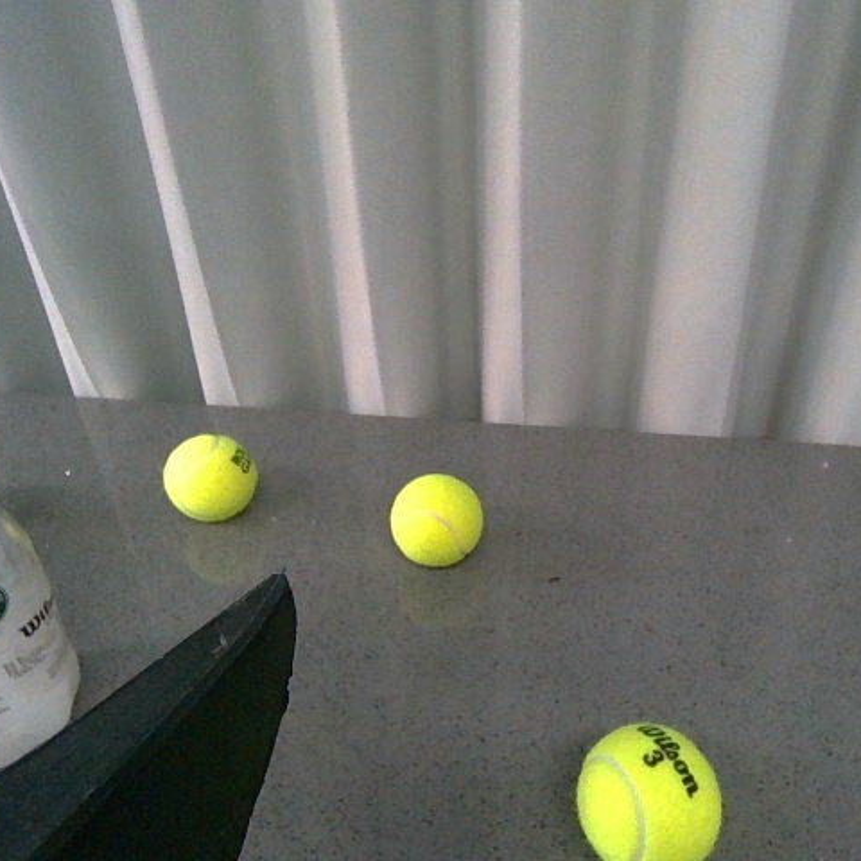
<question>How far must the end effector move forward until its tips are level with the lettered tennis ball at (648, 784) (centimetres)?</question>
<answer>11.6 centimetres</answer>
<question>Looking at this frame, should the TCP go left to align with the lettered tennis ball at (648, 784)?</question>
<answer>no</answer>
